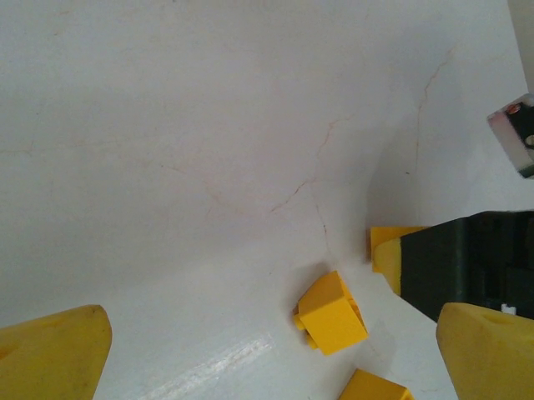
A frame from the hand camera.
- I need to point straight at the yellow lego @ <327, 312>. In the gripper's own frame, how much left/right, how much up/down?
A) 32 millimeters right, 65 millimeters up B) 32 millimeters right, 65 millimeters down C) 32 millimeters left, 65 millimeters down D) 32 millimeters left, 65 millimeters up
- B) 32 millimeters right, 65 millimeters down
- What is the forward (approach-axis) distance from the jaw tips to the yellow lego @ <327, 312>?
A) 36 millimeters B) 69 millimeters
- B) 69 millimeters
